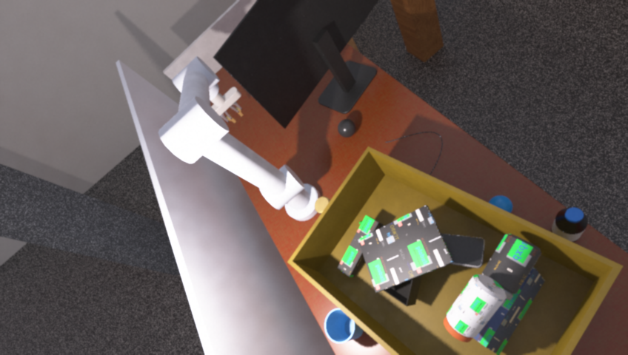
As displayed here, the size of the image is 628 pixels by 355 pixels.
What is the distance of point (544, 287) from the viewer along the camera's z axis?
2.615 feet

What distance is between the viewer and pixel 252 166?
2.869ft

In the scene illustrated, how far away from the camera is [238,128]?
60.71 inches

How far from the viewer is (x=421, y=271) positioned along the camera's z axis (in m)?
0.814

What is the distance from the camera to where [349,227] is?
1087mm

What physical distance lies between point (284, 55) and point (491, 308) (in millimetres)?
871

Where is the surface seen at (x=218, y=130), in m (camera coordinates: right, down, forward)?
(-0.200, -0.098, 0.709)

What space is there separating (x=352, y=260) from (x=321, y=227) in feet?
0.444

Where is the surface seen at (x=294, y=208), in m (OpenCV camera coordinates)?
(-0.066, 0.104, 1.145)

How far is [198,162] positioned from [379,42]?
5.189ft

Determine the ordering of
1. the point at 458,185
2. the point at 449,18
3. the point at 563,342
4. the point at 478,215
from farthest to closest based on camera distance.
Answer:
the point at 449,18 → the point at 458,185 → the point at 478,215 → the point at 563,342

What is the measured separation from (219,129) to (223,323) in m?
0.463

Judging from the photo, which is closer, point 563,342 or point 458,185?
point 563,342

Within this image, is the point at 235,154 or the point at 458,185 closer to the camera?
the point at 235,154

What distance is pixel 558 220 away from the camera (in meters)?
0.757

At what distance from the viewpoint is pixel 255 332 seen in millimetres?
894

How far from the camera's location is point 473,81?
6.274ft
